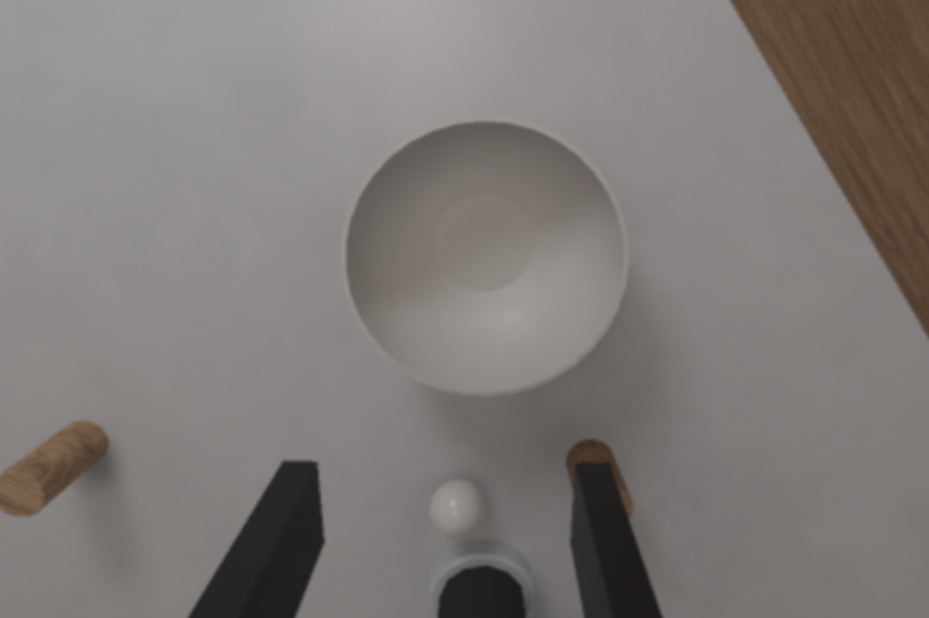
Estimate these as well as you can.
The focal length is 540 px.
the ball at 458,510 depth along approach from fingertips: 230 mm.
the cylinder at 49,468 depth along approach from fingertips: 210 mm.
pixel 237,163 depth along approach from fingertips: 270 mm.
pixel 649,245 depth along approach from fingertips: 275 mm.
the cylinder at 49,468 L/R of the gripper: Left.
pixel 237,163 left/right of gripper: Left.
